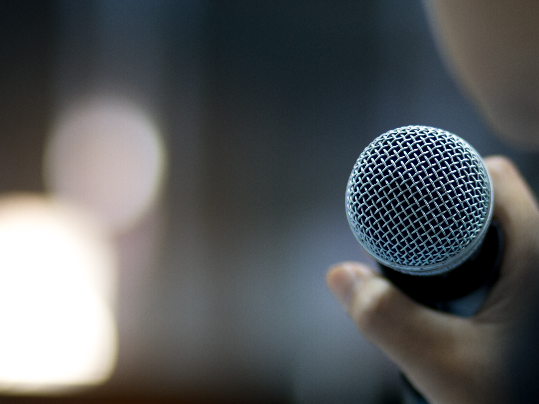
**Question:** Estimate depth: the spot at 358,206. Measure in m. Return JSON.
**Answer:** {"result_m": 0.199}

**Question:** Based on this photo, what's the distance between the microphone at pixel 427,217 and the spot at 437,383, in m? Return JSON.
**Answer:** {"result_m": 0.070}

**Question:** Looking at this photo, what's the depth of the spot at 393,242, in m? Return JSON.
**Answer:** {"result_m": 0.197}

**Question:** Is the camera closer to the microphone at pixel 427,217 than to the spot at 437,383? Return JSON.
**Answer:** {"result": true}

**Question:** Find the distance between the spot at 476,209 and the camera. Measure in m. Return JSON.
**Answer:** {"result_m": 0.199}

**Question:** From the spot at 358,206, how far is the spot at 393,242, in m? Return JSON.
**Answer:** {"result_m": 0.017}

